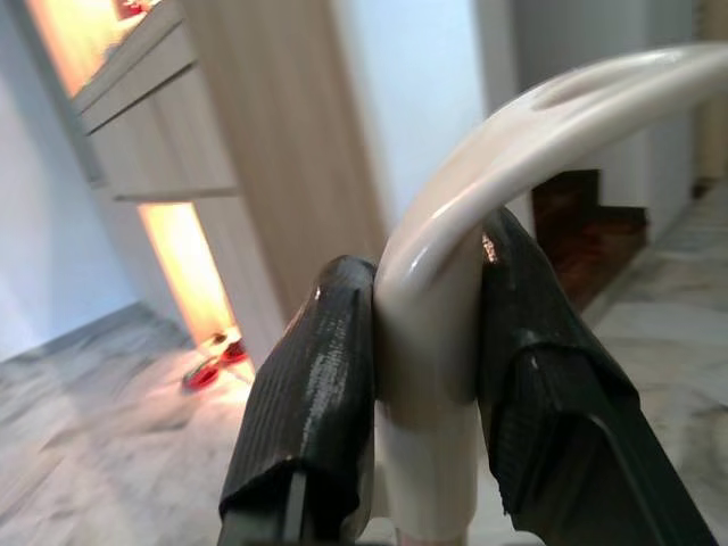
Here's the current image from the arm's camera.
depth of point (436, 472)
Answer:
9.2 centimetres
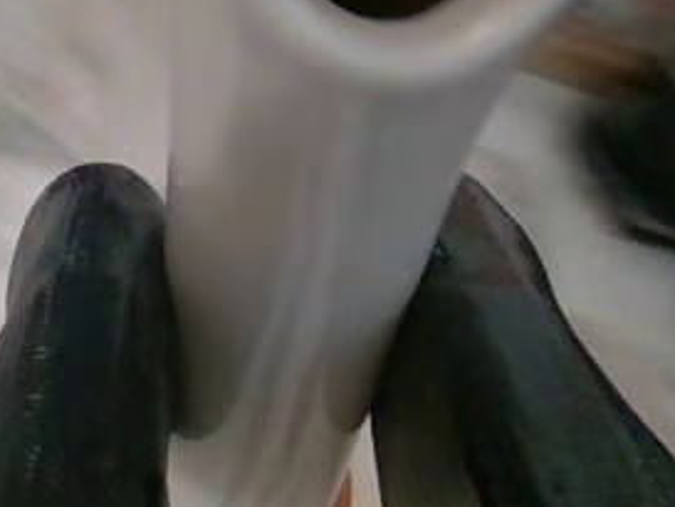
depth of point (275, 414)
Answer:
8.9 centimetres
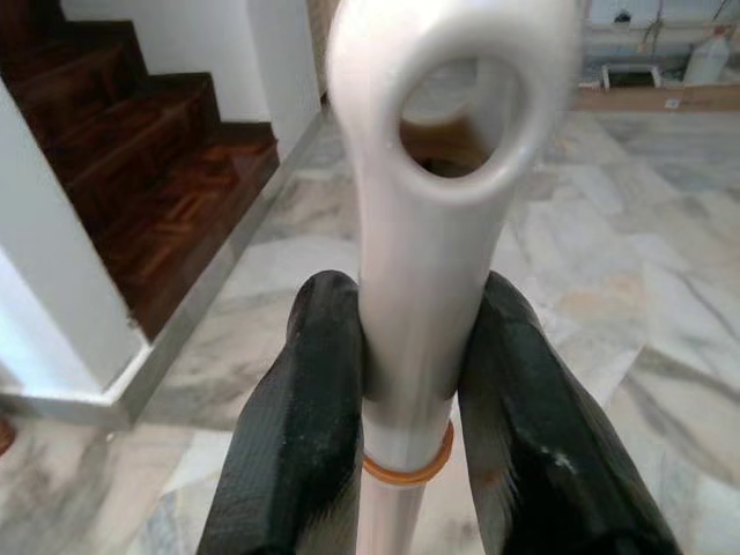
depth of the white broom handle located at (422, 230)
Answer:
6.3 centimetres
